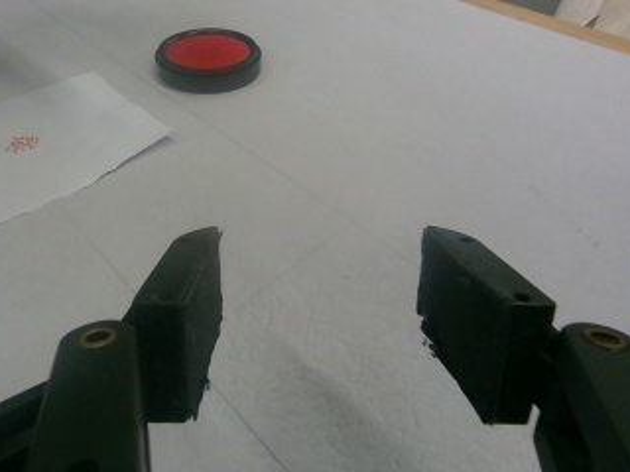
How far does the point at 534,107 lie from the point of view of this shot, in cm? No need to be exact. Write numbers in words.
twenty-eight centimetres
Which has the larger distance to the camera, the point at 400,242 or the point at 558,146?
the point at 558,146
Depth to the point at 343,101, please. [cm] No need to be exact. Write numbers in words.
twenty-seven centimetres
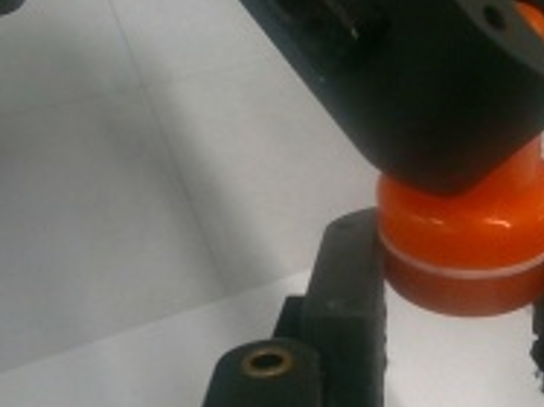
How far does the point at 525,364 lie from the point of view of this shot, in cm? No need to be exact. Write numbers in words.
fifteen centimetres
Which has the larger distance to the camera, the point at 318,347 or the point at 295,85?
the point at 295,85
Depth to the point at 82,123, please. [cm] No need to be exact. Write numbers in words.
twenty-three centimetres
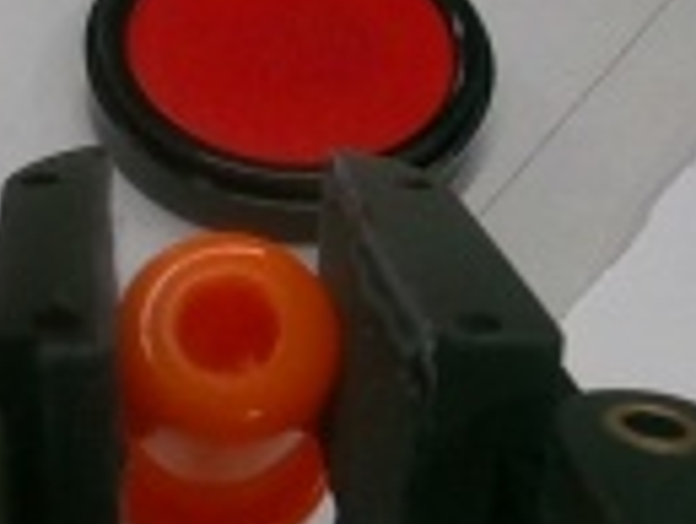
How far does the point at 213,456 lie from the point of view of this shot, in cm? No need to be exact. Write numbers in words.
ten centimetres
Depth to the point at 666,256, please. [cm] No need to be exact. Write numbers in words.
twenty centimetres
